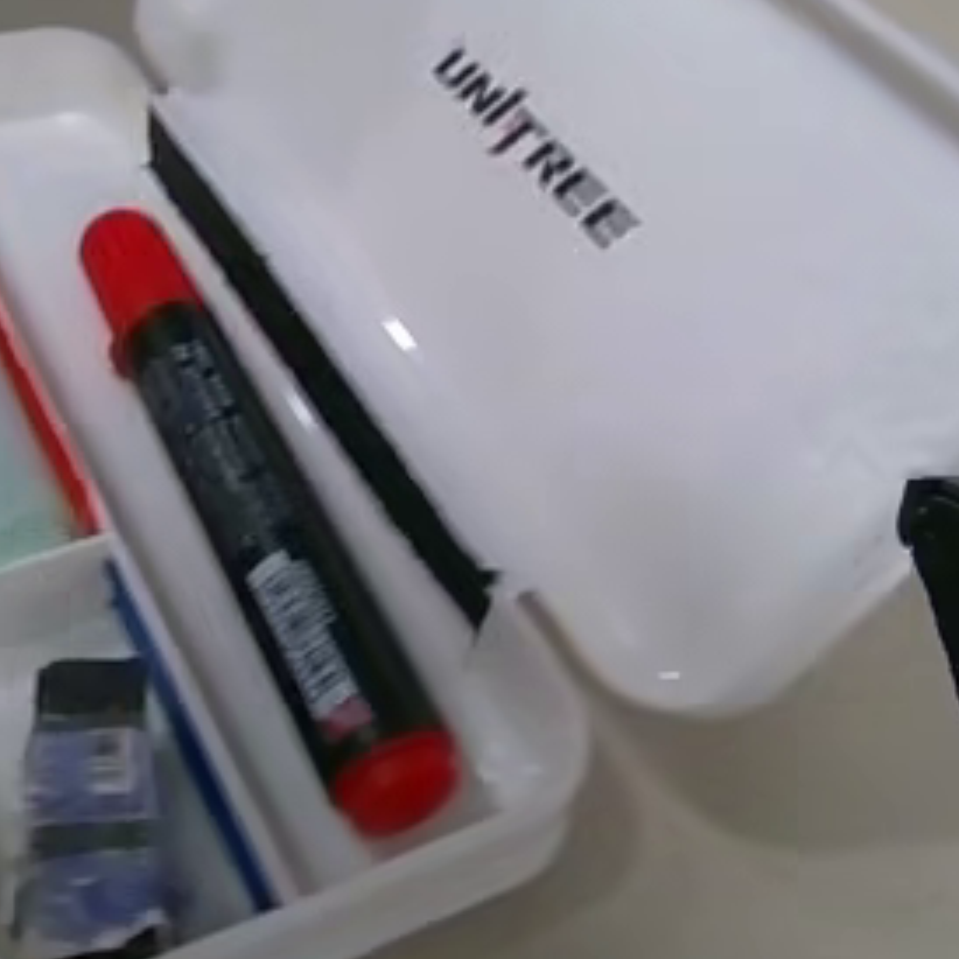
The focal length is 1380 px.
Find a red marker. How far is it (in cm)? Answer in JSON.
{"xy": [369, 729], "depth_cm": 18.5}
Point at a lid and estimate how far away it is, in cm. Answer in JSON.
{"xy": [656, 246], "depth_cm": 20.5}
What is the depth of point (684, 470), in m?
0.20
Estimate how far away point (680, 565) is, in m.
0.19
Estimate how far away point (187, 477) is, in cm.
22.3
